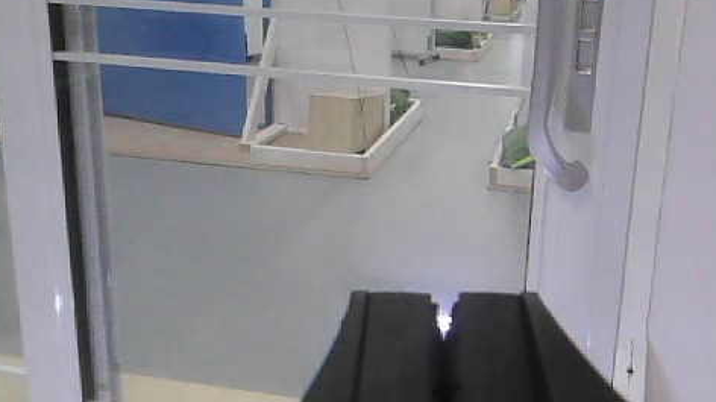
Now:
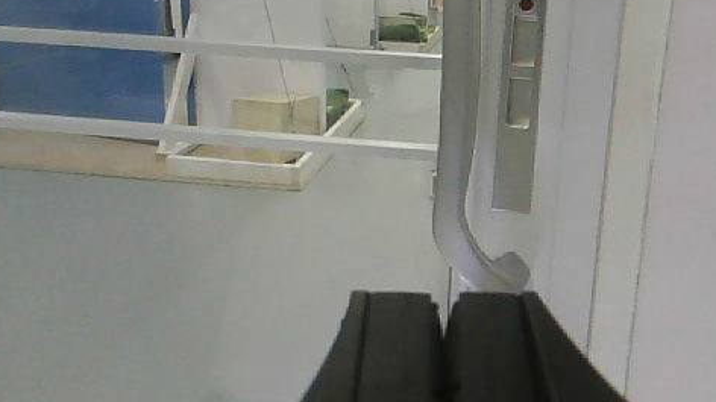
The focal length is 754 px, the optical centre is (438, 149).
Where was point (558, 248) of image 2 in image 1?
[610, 158]
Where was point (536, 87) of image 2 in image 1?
[596, 46]
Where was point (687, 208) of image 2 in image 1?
[699, 130]
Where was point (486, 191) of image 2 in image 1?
[560, 118]
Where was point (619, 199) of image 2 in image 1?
[652, 124]
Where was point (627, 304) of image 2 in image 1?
[656, 198]
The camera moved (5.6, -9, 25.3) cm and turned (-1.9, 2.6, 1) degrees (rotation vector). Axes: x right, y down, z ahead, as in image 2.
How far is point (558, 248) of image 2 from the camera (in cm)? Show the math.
Same point in image 1: (610, 158)
Lens distortion: small
Without the rotation = (610, 158) rotated by (1.9, -2.6, -1) degrees = (574, 130)
Shift in y = 130 - 248 = -118 px
Pixels from centre = 130 - 149 = -19 px
Depth = (focal length * move down - pixels from centre * move ahead) / shift = (754 * (-9) - (-19) * 25.3) / (-118) = (-6786 - (-480.7)) / (-118) = -6305.3 / (-118) = 53.4 cm
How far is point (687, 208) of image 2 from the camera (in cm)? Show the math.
Same point in image 1: (699, 130)
Lens distortion: small
Without the rotation = (699, 130) rotated by (1.9, -2.6, -1) degrees = (661, 101)
Shift in y = 101 - 208 = -107 px
Pixels from centre = 101 - 149 = -48 px
Depth = (focal length * move down - pixels from centre * move ahead) / shift = (754 * (-9) - (-48) * 25.3) / (-107) = (-6786 - (-1214.4)) / (-107) = -5571.6 / (-107) = 52.1 cm
